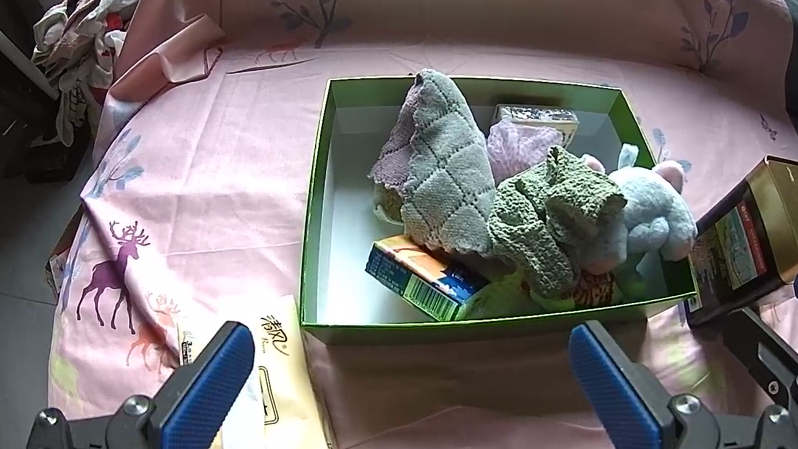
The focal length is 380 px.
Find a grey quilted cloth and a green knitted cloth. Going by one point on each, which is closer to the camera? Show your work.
Grey quilted cloth: at (450, 190), depth: about 24.7 cm
Green knitted cloth: at (549, 210), depth: about 21.9 cm
Depths: 21.9 < 24.7
Closer to the camera: green knitted cloth
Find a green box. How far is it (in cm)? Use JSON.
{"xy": [344, 307], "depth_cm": 27.7}
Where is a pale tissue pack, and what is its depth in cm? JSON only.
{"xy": [272, 438], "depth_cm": 18.5}
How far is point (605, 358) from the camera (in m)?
0.087
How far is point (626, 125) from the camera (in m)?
0.307
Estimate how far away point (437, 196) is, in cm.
25.2
